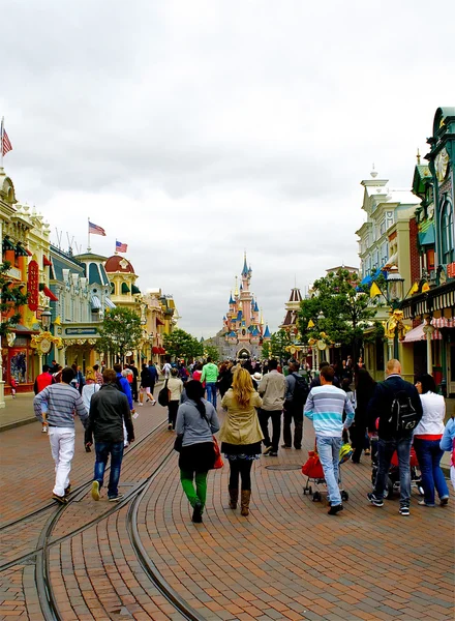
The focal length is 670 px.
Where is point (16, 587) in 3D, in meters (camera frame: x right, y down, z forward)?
(-1.75, 2.29, 5.52)

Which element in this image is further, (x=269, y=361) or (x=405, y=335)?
(x=405, y=335)

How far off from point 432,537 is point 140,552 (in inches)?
119

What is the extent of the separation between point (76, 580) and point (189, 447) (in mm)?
2350

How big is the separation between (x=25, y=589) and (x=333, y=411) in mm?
4069

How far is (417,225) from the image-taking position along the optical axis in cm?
3088

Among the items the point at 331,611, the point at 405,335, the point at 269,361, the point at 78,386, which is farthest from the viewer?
the point at 405,335

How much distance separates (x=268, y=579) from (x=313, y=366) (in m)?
46.4

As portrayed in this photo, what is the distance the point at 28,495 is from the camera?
9.28 meters

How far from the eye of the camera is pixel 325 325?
31.6 m

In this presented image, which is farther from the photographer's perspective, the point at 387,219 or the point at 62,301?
the point at 62,301

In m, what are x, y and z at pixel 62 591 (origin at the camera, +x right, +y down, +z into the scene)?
(-1.33, 2.27, 5.38)

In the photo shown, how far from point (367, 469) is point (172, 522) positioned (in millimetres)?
4675

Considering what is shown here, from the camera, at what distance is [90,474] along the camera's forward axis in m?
11.0

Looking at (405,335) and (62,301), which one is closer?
(405,335)

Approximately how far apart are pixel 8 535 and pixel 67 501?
5.61 feet

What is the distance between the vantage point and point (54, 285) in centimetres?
4538

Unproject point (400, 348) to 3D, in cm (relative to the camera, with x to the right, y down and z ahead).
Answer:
(852, 186, 3272)

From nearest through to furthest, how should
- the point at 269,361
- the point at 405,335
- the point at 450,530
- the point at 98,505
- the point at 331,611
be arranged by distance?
1. the point at 331,611
2. the point at 450,530
3. the point at 98,505
4. the point at 269,361
5. the point at 405,335

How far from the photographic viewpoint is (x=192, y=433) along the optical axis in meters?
7.80

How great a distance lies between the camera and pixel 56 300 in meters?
43.2

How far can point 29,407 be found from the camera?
25609mm

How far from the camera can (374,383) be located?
10781 mm
